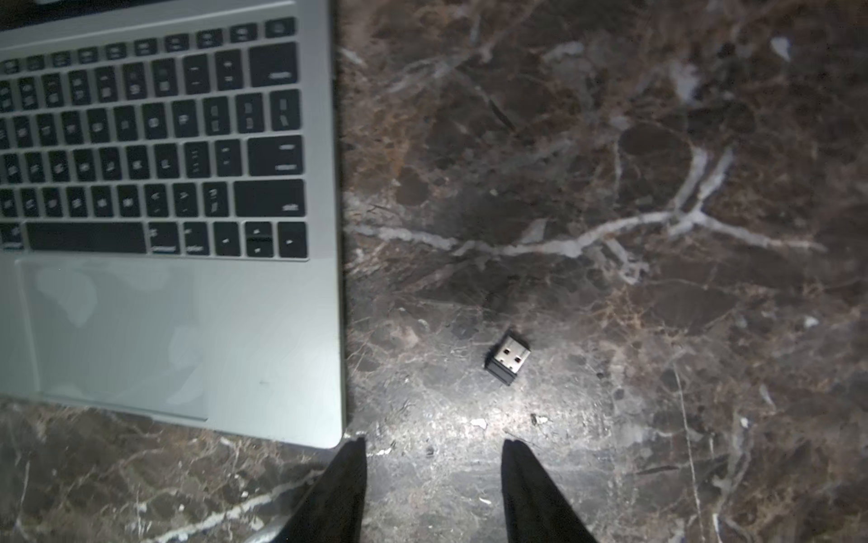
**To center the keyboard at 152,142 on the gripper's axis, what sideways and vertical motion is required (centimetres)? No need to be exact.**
Shift 15cm to the left and 8cm up.

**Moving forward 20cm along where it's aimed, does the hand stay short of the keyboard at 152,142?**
no

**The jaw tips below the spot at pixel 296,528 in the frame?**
No.

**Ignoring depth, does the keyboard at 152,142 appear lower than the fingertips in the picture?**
No.

